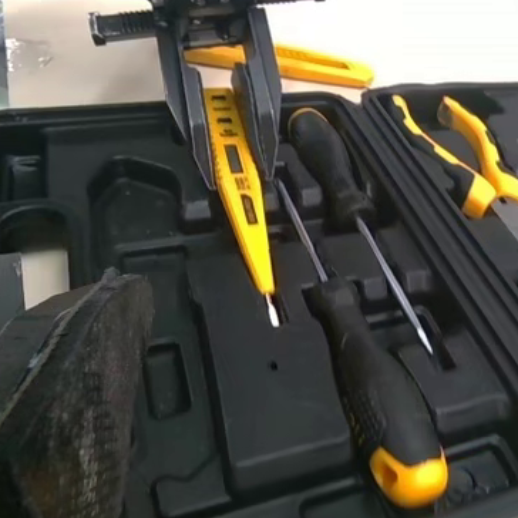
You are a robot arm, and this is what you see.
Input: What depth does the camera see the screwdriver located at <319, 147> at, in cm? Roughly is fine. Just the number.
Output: 28
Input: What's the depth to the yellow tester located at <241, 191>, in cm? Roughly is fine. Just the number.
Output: 24
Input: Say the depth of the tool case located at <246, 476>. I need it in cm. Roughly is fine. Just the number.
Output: 17
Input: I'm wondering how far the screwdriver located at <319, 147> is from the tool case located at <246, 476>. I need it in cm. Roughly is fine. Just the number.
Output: 16
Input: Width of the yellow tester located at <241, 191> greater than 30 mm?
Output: no
